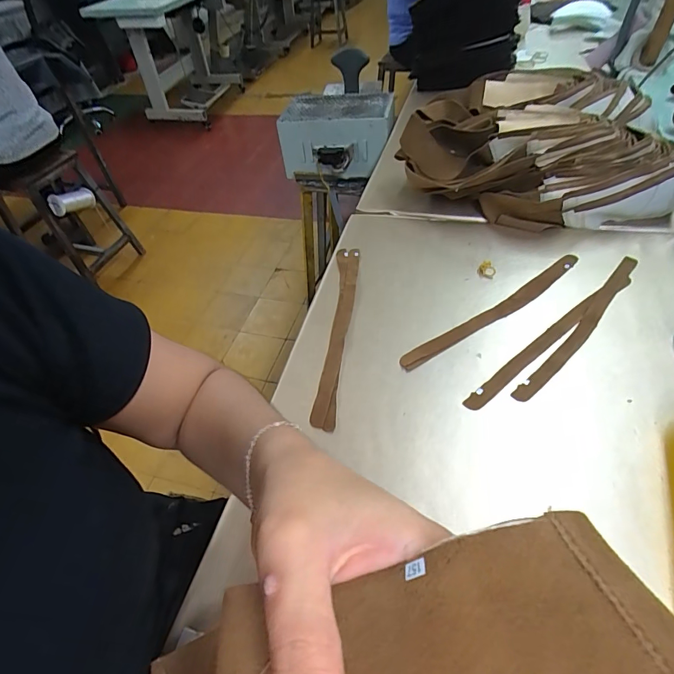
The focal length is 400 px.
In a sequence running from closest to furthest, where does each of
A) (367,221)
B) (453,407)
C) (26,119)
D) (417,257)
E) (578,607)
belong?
(578,607) < (453,407) < (417,257) < (367,221) < (26,119)

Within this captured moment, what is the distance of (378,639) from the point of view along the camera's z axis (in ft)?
0.383

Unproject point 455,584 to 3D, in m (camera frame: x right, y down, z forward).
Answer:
(0.033, 0.069, 0.113)

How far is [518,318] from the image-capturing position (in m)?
0.527

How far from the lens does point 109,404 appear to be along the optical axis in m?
0.256

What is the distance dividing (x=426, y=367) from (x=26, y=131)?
5.519ft

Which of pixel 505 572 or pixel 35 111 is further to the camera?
pixel 35 111

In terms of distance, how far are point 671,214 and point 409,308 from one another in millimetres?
456

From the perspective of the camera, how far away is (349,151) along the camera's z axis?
3.580 ft

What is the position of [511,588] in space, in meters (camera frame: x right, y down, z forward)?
(0.047, 0.068, 0.109)

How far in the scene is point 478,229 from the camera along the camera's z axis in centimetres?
67.7

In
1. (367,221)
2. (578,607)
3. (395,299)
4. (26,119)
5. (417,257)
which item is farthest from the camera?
(26,119)

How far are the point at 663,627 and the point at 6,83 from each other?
6.347 feet

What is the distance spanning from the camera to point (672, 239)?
1.991 ft

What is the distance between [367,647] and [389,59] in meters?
2.322

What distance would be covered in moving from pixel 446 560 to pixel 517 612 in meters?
0.021

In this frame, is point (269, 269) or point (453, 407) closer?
point (453, 407)

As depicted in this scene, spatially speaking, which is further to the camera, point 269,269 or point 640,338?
point 269,269

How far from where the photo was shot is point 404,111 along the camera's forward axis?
1030mm

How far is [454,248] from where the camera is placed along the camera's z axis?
2.103ft

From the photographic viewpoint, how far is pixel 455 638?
107 mm

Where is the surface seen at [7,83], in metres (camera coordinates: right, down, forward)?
(-1.096, -0.845, 1.343)

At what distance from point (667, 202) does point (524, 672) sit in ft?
2.418
